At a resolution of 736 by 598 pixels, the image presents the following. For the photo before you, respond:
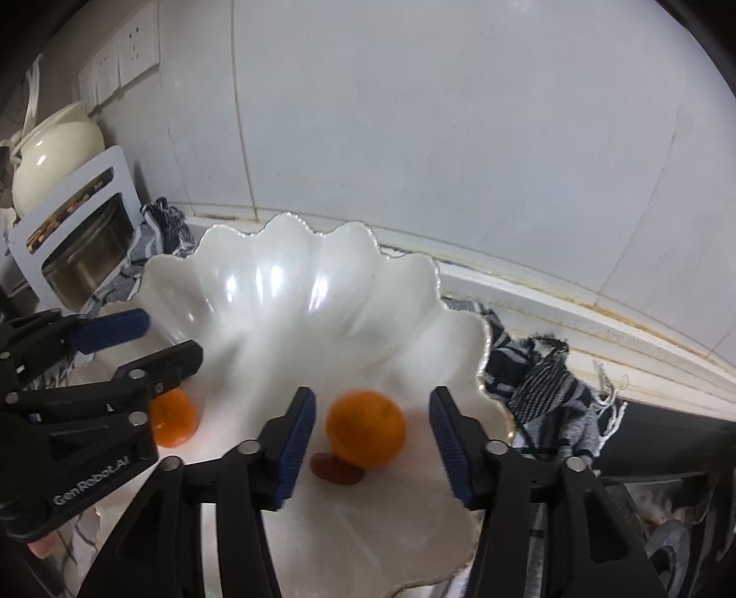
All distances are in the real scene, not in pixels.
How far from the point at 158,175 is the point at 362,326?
0.32m

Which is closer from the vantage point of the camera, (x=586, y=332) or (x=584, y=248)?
(x=584, y=248)

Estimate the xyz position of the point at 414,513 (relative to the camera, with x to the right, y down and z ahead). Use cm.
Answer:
(2.2, 10.4, 12.3)

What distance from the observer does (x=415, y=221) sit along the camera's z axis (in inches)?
8.60

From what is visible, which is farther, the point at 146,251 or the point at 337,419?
the point at 146,251

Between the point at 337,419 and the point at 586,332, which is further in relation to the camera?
the point at 586,332

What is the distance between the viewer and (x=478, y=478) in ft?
0.20

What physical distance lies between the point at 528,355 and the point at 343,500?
17.3cm

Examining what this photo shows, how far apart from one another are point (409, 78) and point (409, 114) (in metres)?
0.03

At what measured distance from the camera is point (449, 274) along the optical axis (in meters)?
0.23

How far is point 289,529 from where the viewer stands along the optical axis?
13.0 cm

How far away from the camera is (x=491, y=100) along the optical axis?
129 mm

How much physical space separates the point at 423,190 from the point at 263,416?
0.657ft

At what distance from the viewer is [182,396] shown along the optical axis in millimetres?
154

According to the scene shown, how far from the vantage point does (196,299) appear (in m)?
0.21

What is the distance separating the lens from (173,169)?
0.783ft

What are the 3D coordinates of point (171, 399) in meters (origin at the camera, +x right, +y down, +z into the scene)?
(-0.131, 0.054, 0.146)

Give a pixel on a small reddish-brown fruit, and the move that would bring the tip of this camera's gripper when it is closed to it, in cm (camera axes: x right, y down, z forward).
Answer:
[335,469], offset (-2.3, 5.3, 1.9)
